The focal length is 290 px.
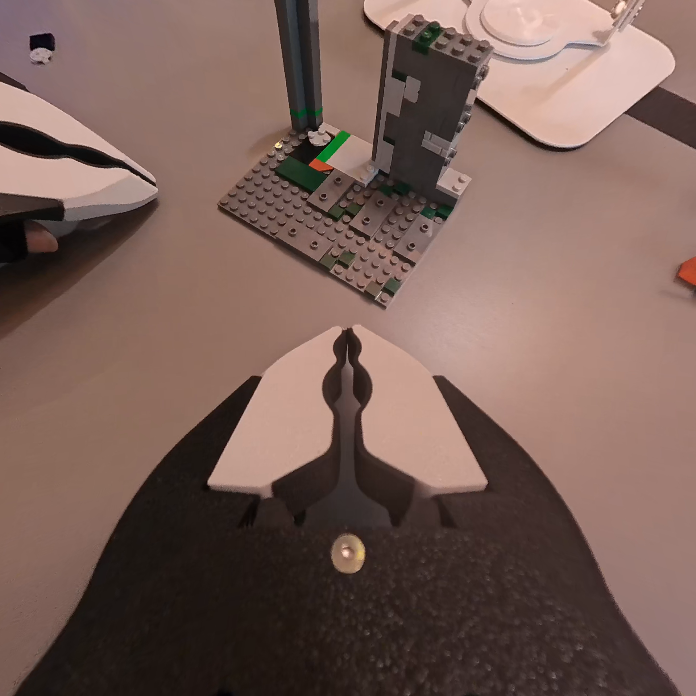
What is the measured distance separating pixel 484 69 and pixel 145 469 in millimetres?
243

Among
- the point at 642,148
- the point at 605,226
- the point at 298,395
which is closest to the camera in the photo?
the point at 298,395

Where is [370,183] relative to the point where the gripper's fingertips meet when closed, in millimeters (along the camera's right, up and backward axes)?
(15, 101, -50)

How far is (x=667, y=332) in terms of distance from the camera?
0.17 meters

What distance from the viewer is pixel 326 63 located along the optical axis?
0.23 m

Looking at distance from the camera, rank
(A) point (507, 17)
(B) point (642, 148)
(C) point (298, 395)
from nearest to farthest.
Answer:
(C) point (298, 395)
(B) point (642, 148)
(A) point (507, 17)

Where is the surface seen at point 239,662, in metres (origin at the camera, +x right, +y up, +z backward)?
(-0.014, -0.042, -0.039)

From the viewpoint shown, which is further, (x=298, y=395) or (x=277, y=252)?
(x=277, y=252)

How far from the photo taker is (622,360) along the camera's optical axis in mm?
164

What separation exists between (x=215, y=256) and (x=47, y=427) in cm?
12.4

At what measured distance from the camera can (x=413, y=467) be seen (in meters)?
0.07

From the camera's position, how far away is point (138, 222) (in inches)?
7.32

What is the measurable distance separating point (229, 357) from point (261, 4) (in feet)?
1.05

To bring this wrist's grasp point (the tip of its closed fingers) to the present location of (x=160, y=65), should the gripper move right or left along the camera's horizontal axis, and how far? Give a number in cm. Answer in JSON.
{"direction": "left", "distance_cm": 14.8}

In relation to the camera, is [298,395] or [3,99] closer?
[298,395]

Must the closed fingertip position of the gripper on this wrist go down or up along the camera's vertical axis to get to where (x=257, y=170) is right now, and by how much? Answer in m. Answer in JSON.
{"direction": "up", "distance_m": 0.110}

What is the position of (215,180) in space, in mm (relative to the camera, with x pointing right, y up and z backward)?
(-90, 113, -197)

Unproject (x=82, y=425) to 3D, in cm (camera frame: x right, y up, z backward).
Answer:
(-13.5, -4.0, -14.9)

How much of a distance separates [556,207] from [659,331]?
0.10 meters

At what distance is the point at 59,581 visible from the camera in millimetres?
129

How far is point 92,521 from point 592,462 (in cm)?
24.4

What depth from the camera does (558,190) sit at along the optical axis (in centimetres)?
20.0

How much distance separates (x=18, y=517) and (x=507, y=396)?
0.806 ft

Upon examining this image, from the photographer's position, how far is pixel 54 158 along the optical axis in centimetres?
14.2

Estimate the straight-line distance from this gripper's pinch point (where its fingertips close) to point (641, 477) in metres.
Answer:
0.16

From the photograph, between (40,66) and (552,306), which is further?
(40,66)

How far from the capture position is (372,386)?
0.09 meters
